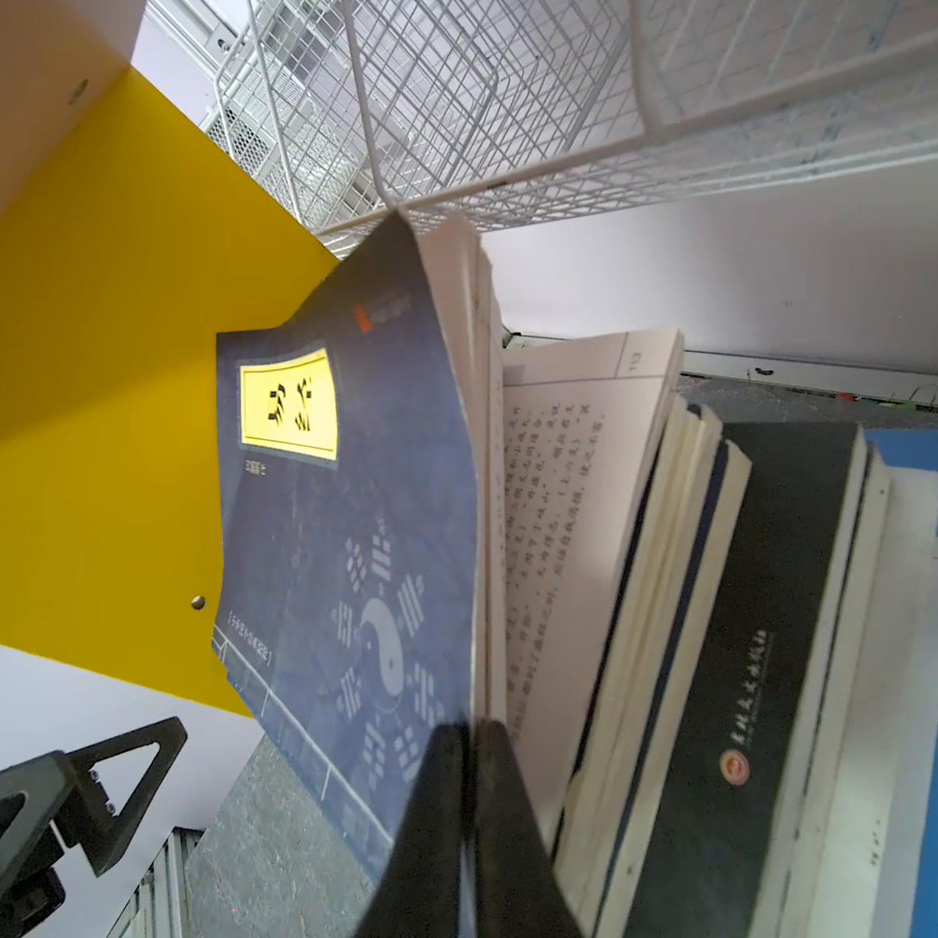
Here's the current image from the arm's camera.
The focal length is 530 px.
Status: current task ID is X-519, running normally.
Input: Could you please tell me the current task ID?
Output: The current task ID is X-519.
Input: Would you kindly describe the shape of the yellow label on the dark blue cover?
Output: The yellow label is roughly rectangular.
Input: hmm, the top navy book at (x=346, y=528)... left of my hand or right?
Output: left
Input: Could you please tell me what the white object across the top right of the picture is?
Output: A white wire basket
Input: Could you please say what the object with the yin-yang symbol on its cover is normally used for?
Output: It is a book, normally used for reading.
